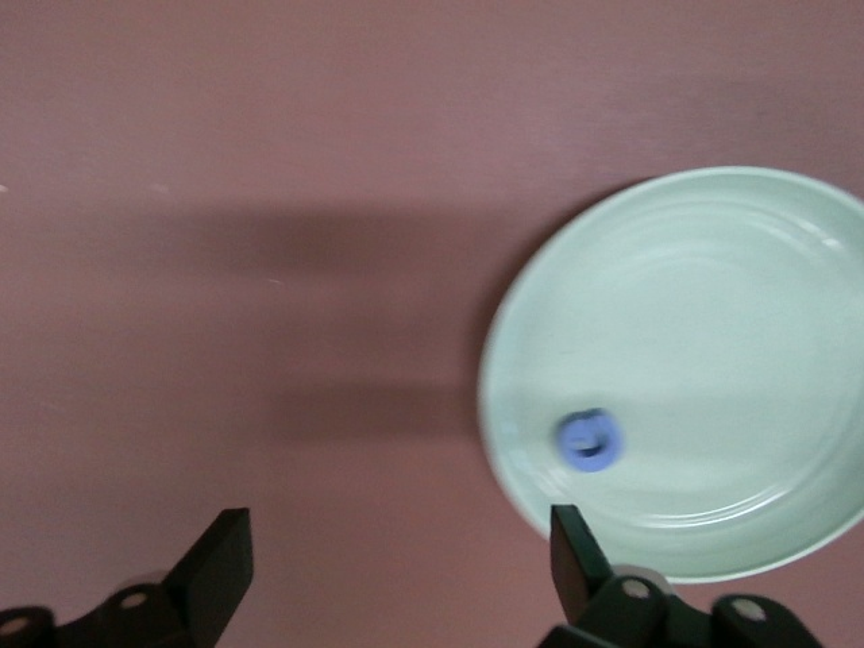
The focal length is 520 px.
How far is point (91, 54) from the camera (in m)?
0.233
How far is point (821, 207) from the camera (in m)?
0.217
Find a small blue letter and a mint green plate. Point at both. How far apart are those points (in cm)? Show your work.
Small blue letter: at (591, 439), depth: about 25.8 cm
Mint green plate: at (701, 311), depth: about 24.4 cm
Gap in the image plane: about 7.9 cm
Depth gap = 25.8 - 24.4 = 1.4 cm
Distance = sqrt(gap in the image plane^2 + depth gap^2) = sqrt(7.9^2 + 1.4^2) = 8.0 cm
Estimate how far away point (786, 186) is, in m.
0.213
